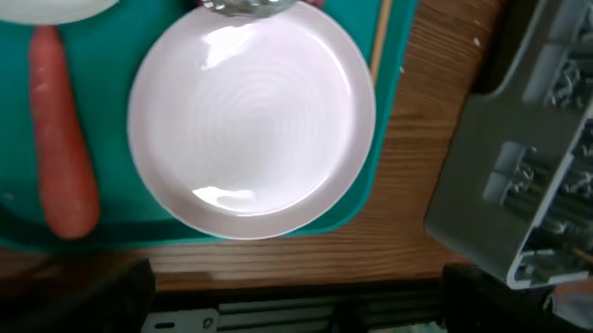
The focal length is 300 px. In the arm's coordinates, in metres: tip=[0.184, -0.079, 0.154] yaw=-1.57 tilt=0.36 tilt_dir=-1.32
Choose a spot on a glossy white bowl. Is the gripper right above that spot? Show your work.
Glossy white bowl: pixel (252, 111)
Going straight down, the gripper lands at: (226, 139)
Error right in the image ≈ 0.022 m
Error up in the image ≈ 0.021 m
Image right, in the arm's axes = (cos(yaw), sin(yaw)) = (cos(-1.57), sin(-1.57)) = (0.001, -1.000)
Image up, in the arm's axes = (-sin(yaw), cos(yaw)) = (1.000, 0.001)
Move = error right * image right + error up * image up = 0.022 * (0.001, -1.000) + 0.021 * (1.000, 0.001) = (0.021, -0.022) m
New position = tip + move = (0.184, -0.079) + (0.021, -0.022) = (0.205, -0.101) m
Distance to move = sqrt(0.021^2 + (-0.022)^2) = 0.030 m
Lined up (within 0.02 m)? 0.030 >= 0.02, so no
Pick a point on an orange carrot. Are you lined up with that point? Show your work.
Orange carrot: pixel (69, 192)
Going straight down, the gripper lands at: (226, 139)
Error right in the image ≈ -0.103 m
Error up in the image ≈ -0.019 m
Image right, in the arm's axes = (cos(yaw), sin(yaw)) = (cos(-1.57), sin(-1.57)) = (0.001, -1.000)
Image up, in the arm's axes = (-sin(yaw), cos(yaw)) = (1.000, 0.001)
Move = error right * image right + error up * image up = -0.103 * (0.001, -1.000) + (-0.019) * (1.000, 0.001) = (-0.019, 0.103) m
New position = tip + move = (0.184, -0.079) + (-0.019, 0.103) = (0.165, 0.024) m
Distance to move = sqrt((-0.019)^2 + 0.103^2) = 0.105 m
Lined up (within 0.02 m)? 0.105 >= 0.02, so no
